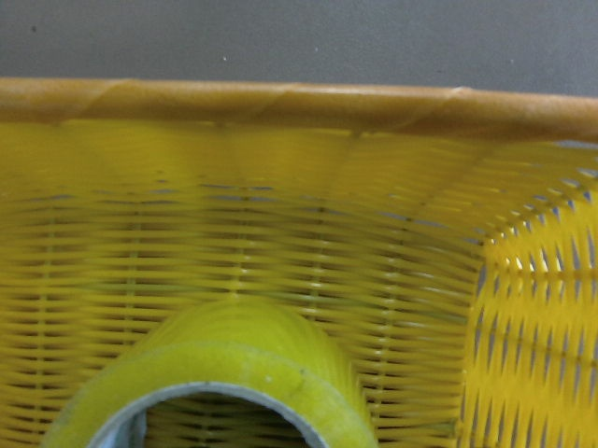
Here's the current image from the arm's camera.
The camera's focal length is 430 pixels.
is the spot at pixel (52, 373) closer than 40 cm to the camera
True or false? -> true
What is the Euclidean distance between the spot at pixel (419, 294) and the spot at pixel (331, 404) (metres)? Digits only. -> 0.067
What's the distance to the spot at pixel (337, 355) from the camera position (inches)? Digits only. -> 6.3
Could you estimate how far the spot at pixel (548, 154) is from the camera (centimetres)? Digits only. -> 12.3
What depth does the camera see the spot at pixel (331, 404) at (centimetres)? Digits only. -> 12.3
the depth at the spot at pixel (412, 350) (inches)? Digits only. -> 6.8
